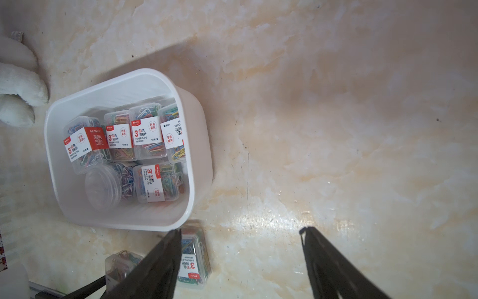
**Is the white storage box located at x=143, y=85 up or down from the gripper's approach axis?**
up

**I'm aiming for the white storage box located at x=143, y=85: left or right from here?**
left

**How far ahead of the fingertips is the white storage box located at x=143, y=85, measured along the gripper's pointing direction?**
5.7 in

